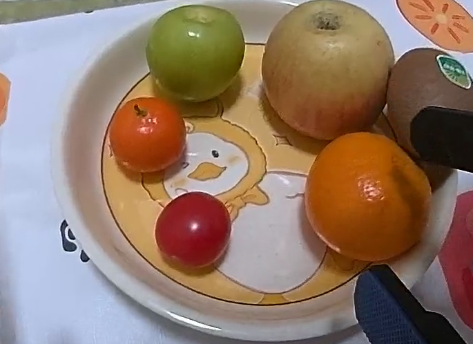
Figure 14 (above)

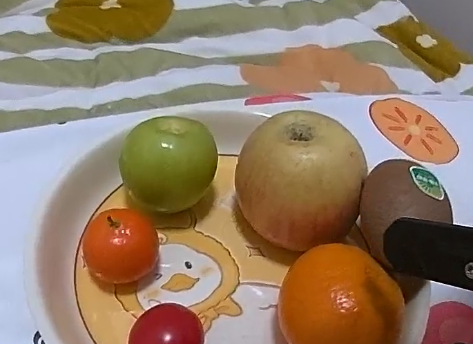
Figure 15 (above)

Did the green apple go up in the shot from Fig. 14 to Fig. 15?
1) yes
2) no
2
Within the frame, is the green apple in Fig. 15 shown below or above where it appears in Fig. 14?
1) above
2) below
2
